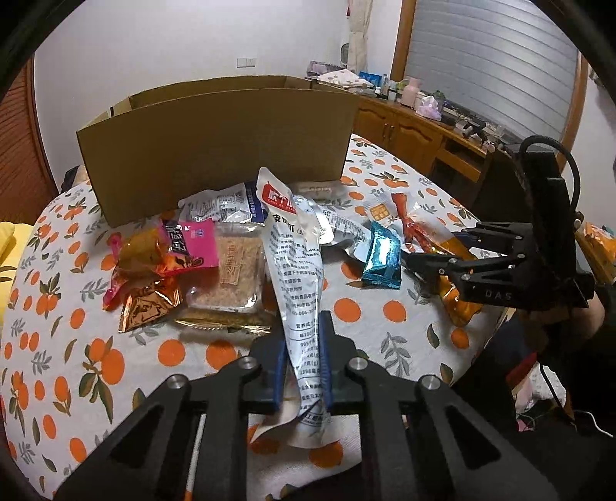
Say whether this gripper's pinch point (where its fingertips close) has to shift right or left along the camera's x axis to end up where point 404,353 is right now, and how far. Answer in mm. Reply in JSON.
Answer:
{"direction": "right", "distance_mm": 70}

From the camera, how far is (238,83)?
1.075 ft

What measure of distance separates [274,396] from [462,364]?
0.160 meters

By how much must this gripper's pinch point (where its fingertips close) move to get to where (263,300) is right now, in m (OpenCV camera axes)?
(-0.029, -0.004, 0.028)

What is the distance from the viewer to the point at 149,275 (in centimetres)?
14.4

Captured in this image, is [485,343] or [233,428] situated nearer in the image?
[233,428]

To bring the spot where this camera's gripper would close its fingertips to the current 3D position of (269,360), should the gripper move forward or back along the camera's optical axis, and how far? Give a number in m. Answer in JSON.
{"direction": "back", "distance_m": 0.049}

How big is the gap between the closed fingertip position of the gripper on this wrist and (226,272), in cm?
6.7

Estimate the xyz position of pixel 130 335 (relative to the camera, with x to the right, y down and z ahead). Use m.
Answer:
(-0.128, 0.058, 0.130)

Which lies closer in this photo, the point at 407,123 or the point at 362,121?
the point at 407,123

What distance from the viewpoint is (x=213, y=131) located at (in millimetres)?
188

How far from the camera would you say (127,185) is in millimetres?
179

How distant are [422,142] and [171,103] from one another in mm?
1386

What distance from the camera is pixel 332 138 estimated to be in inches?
9.99

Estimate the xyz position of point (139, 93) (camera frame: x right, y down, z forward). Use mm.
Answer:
(-284, -276, 253)

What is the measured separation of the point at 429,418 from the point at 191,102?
24.9cm

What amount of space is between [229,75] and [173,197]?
199.9 centimetres

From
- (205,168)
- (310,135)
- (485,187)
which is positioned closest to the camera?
(205,168)

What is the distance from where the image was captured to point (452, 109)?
118.7 centimetres

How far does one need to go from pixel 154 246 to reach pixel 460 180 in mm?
1618

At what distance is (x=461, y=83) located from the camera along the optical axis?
106.3 centimetres

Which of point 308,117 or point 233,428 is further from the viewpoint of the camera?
point 308,117

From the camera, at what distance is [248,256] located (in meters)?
0.172

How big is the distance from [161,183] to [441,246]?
0.284 metres

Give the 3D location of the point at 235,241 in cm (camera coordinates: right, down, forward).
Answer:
(-5.6, -1.2, 18.1)

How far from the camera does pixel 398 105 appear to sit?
132.6 centimetres

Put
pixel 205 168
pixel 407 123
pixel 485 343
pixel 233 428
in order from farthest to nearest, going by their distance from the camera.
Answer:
pixel 407 123, pixel 205 168, pixel 485 343, pixel 233 428
